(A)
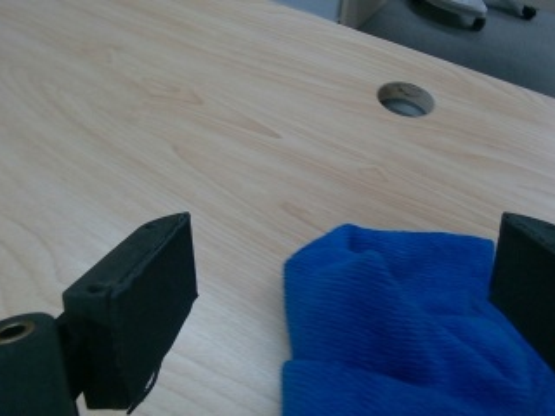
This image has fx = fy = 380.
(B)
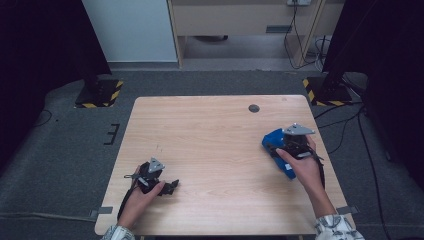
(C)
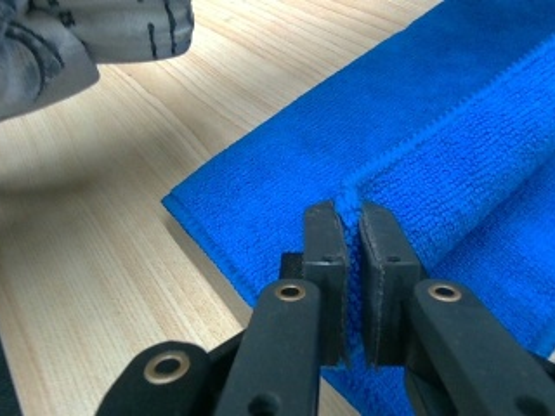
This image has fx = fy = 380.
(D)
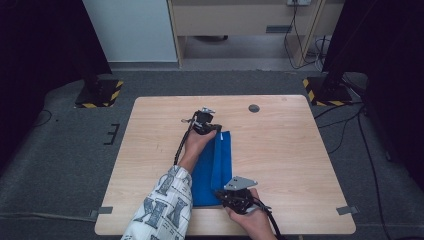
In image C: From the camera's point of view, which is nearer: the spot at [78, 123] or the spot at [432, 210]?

the spot at [432, 210]

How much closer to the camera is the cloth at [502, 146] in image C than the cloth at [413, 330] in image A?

35 millimeters

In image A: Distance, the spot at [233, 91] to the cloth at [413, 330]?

238 millimeters

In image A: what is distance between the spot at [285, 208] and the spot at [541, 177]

191 millimeters

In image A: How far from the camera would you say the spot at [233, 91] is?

314 millimeters

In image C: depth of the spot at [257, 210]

151 millimeters

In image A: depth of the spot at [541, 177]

259 millimeters

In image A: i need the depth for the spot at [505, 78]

1361 millimeters

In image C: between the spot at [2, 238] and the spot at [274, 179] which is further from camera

the spot at [2, 238]

